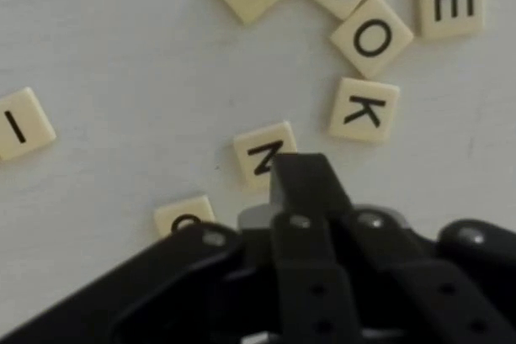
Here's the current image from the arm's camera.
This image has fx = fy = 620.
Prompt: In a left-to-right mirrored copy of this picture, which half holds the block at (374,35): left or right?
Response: left

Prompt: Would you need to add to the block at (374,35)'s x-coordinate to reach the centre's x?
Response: no

